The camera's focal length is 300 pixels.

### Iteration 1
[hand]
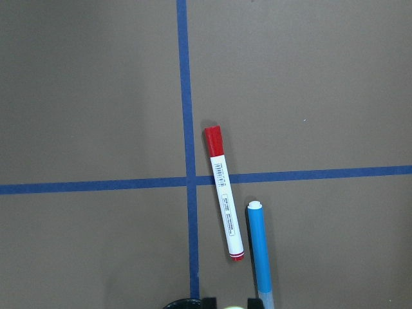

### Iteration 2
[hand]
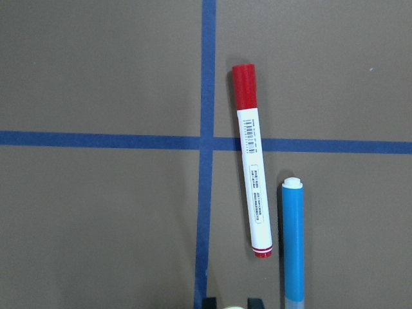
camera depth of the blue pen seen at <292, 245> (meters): 0.227
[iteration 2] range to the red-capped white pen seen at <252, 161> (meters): 0.212
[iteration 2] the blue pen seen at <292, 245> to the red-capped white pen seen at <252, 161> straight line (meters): 0.073
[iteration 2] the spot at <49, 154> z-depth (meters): 0.209
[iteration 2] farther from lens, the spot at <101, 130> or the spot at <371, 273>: spot at <371, 273>
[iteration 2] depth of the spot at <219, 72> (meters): 0.215
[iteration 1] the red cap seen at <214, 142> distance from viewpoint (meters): 0.302
